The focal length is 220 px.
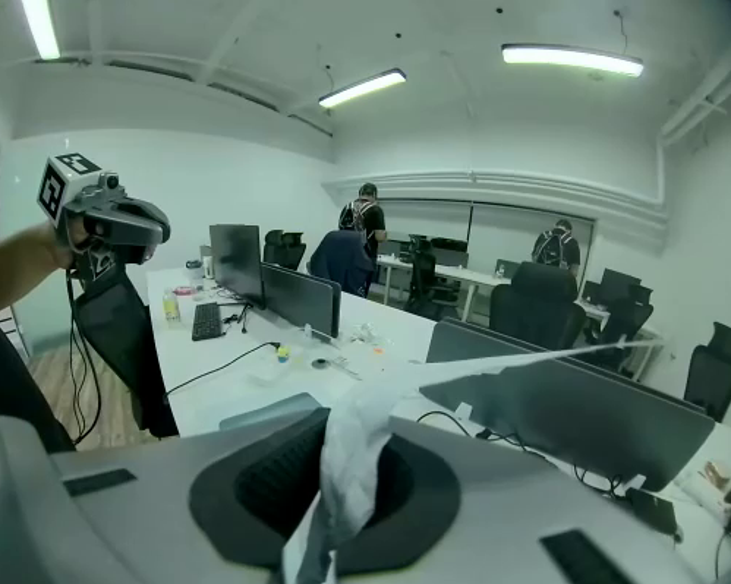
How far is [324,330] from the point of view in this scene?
86.4 cm

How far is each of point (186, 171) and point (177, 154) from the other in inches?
10.63

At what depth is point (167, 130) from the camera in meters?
1.772

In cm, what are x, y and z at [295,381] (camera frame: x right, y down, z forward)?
(-21.5, 28.2, 63.9)

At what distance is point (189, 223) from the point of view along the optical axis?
90.02 inches

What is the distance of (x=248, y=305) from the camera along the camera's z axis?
114.1cm

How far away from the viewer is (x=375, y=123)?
11.505 ft

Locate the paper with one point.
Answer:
(350,469)

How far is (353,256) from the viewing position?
1671 millimetres

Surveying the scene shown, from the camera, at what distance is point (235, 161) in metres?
2.633

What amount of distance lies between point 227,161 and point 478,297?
14.182ft

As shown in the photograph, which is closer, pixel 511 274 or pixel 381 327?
pixel 381 327

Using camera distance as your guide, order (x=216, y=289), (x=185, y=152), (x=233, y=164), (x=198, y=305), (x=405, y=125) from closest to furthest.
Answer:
(x=198, y=305) < (x=216, y=289) < (x=185, y=152) < (x=233, y=164) < (x=405, y=125)

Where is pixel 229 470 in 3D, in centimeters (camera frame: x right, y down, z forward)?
(-3.5, 4.9, 4.3)

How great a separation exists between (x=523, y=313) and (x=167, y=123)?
160.45 inches

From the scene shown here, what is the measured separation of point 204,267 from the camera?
154.9 centimetres

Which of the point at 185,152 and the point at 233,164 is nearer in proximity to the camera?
the point at 185,152

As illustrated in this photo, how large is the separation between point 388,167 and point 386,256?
157.4cm
